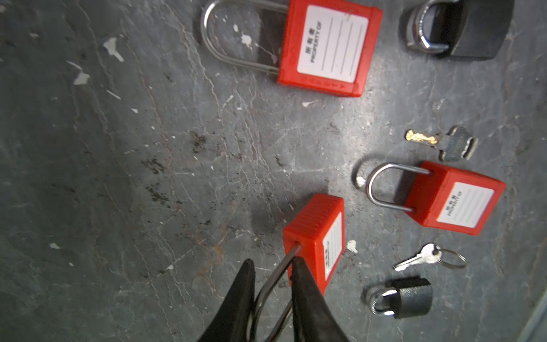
Q: If the key at <456, 144> were turned to face the big red padlock at <331, 29>, would it be facing to the left or right in the photo?
A: left
Q: Printed on a clear overhead transparency and flipped over, which side of the big red padlock at <331, 29> would the key at <456, 144> show up on, right or left?
A: left
Q: Calling sorted(objects, key=lambda o: o.y) on pixel coordinates with y pointing down, which is first, the key at <456, 144> or the black padlock at <409, 292>?
A: the key
Q: A puck slides from the black padlock at <409, 292> horizontally toward the left border of the image. Will it go over the image's central vertical line?
A: yes
